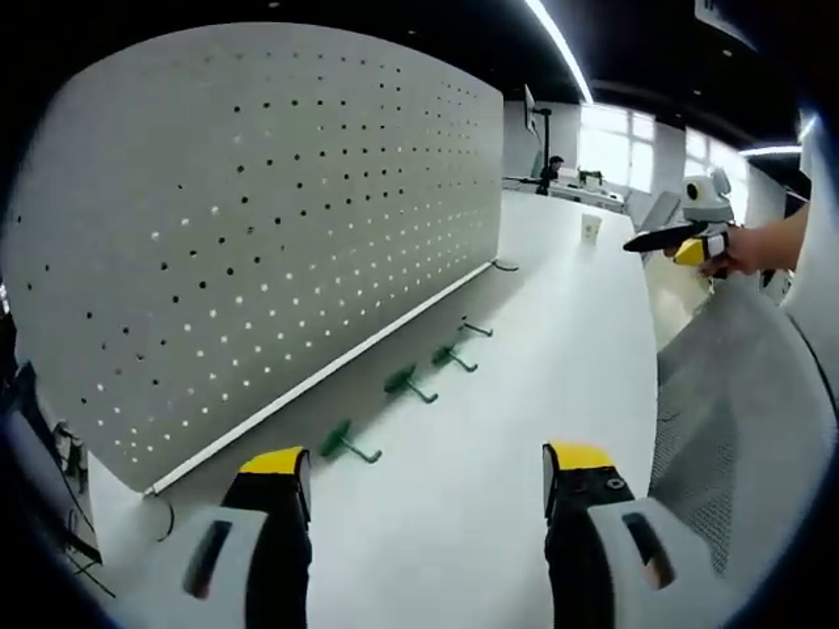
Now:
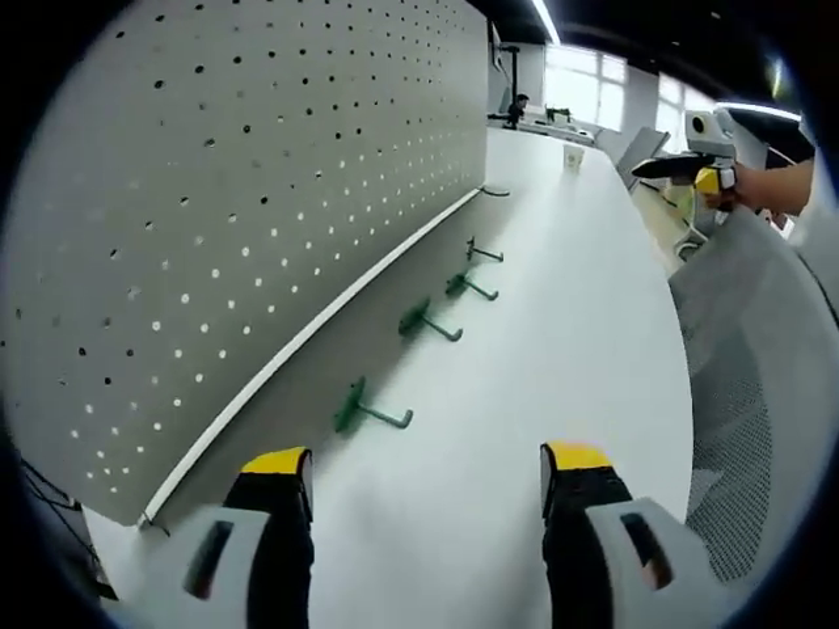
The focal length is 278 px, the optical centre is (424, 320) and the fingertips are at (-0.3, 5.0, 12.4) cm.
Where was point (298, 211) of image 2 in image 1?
[314, 286]
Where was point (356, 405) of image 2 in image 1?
[340, 440]
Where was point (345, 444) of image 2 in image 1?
[325, 470]
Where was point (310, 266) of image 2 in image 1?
[323, 328]
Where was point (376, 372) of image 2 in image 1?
[360, 419]
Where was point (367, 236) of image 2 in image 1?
[373, 308]
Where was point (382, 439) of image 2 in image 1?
[355, 470]
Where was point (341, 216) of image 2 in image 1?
[351, 291]
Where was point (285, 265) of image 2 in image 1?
[302, 325]
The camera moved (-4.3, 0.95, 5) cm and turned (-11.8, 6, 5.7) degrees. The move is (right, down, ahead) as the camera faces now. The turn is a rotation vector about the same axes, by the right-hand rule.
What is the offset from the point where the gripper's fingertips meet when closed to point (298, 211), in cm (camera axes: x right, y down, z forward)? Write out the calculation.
In image 1: (314, 286)
Lens distortion: too large to triangulate
Estimated depth ≈ 17.9 cm
Right of the camera ≈ -9.3 cm
Down from the camera ≈ -8.1 cm
From the fingertips = (right, down, depth) − fingertips = (-9.3, -8.1, 17.9) − (-0.3, 5.0, 12.4) = (-9.0, -13.1, 5.5) cm
Between the fingers? no
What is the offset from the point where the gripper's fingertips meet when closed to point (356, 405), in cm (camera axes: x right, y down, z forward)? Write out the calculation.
In image 1: (340, 440)
Lens distortion: too large to triangulate
Estimated depth ≈ 18.2 cm
Right of the camera ≈ -4.7 cm
Down from the camera ≈ 5.9 cm
From the fingertips = (right, down, depth) − fingertips = (-4.7, 5.9, 18.2) − (-0.3, 5.0, 12.4) = (-4.4, 0.9, 5.8) cm
Between the fingers? no
